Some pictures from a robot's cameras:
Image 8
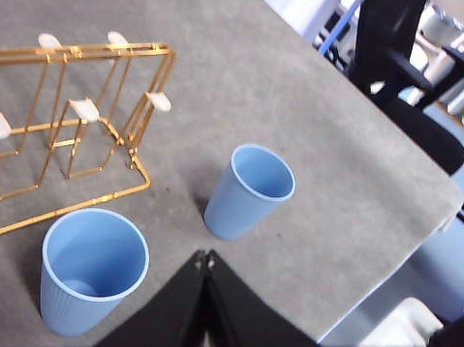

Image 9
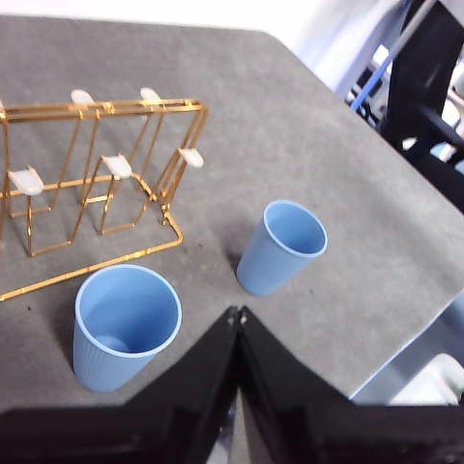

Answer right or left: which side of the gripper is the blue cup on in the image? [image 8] Left.
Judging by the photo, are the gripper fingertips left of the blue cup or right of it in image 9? Right.
